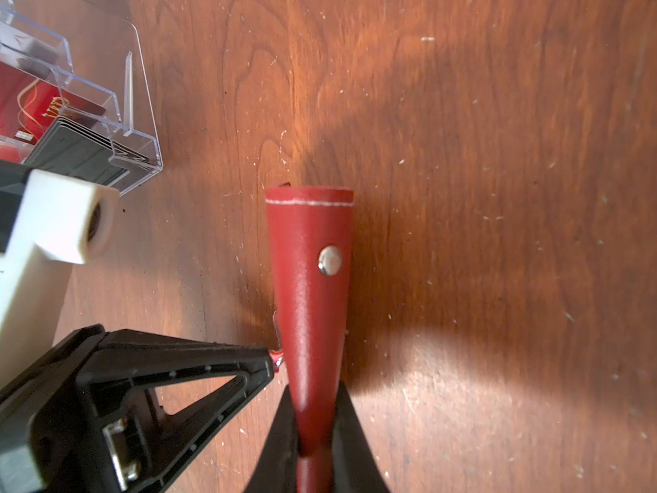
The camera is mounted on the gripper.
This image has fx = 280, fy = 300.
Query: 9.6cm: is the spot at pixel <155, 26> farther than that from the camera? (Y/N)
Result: Y.
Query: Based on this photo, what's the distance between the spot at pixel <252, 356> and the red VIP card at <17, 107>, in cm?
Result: 22cm.
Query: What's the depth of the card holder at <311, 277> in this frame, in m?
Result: 0.06m.
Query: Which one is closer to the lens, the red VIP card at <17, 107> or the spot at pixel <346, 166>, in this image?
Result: The spot at pixel <346, 166>.
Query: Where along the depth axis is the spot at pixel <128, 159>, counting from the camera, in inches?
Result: 7in.
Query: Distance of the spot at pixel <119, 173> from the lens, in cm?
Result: 20cm.
